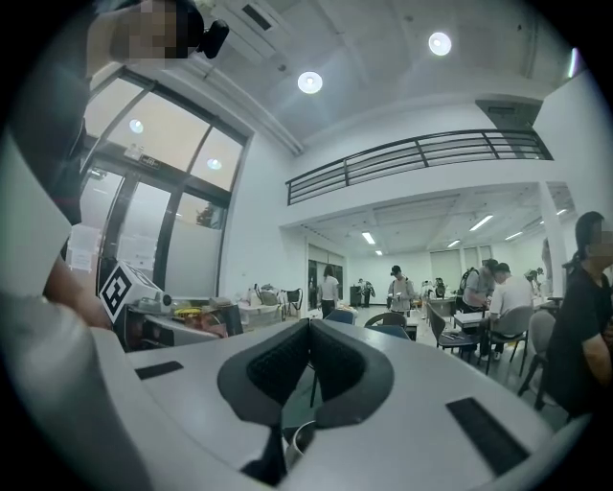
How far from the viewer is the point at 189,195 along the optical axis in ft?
7.344

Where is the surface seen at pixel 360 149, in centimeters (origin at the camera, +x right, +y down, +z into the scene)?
(129.1, -239.7, 303.8)

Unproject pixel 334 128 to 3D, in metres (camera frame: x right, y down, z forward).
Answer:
(0.782, -3.471, 3.491)

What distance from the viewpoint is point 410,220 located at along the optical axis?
3405 millimetres

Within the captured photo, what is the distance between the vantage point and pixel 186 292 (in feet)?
6.936

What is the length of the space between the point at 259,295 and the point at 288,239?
204.6 cm

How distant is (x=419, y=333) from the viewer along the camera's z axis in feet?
9.689

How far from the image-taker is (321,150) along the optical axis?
3.764 meters

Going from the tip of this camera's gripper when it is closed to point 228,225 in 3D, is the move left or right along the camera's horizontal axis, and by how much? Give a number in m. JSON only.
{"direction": "left", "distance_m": 1.627}

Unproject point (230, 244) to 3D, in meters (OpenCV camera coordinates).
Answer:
(-1.511, -0.051, 2.612)

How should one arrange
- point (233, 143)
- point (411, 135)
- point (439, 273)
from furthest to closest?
point (439, 273) > point (233, 143) > point (411, 135)

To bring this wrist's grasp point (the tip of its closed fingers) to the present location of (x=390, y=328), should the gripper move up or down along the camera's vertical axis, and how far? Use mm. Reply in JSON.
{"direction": "down", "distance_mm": 539}

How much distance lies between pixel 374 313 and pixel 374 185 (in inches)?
209.06

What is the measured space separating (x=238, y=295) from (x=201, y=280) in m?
0.784

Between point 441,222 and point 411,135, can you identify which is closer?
point 411,135

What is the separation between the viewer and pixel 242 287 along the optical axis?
2744 millimetres

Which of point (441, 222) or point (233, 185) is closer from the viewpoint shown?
point (233, 185)

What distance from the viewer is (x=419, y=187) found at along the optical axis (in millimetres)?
2031

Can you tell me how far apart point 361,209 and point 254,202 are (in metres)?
2.366

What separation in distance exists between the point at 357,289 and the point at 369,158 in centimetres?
577.0

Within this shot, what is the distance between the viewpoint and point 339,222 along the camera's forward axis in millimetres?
3920

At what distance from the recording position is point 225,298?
2.310m

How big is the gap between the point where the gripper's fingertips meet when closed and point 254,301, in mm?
2425

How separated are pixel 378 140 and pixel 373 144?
17.8cm

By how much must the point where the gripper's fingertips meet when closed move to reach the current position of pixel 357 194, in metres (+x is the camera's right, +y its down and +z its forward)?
(0.990, -1.092, 2.572)

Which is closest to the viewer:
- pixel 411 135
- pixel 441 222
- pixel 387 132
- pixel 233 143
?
pixel 411 135

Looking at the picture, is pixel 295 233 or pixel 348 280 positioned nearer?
pixel 295 233
